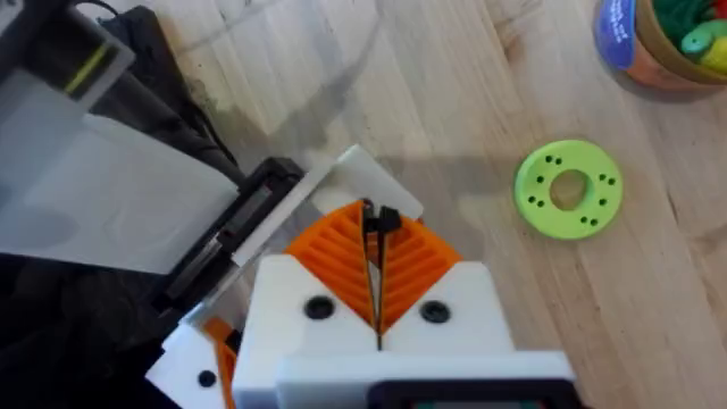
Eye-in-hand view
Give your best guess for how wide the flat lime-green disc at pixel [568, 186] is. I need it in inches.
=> about 3.5 in
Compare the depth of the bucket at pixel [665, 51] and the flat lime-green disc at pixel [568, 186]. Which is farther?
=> the flat lime-green disc
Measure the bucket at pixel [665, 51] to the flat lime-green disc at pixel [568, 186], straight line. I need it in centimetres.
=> about 13.5 cm
